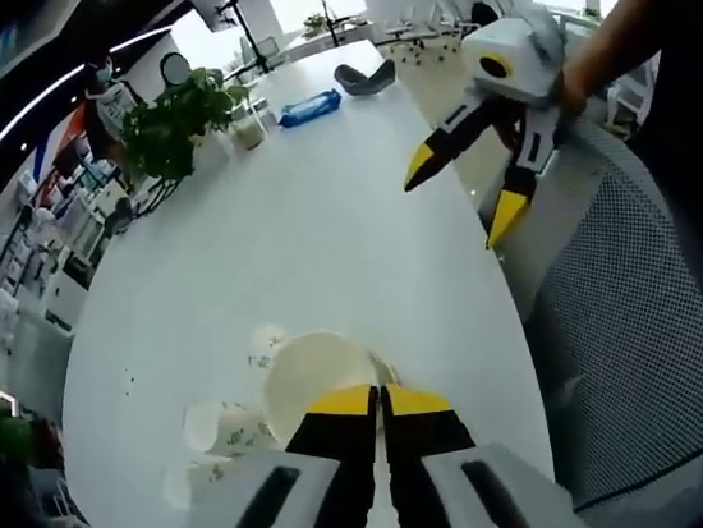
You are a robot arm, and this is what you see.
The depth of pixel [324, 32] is 264.5 cm.
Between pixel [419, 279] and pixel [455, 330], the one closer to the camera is pixel [455, 330].
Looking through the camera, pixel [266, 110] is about 65.5 cm away.
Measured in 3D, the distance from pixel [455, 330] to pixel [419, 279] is 7.2 cm.
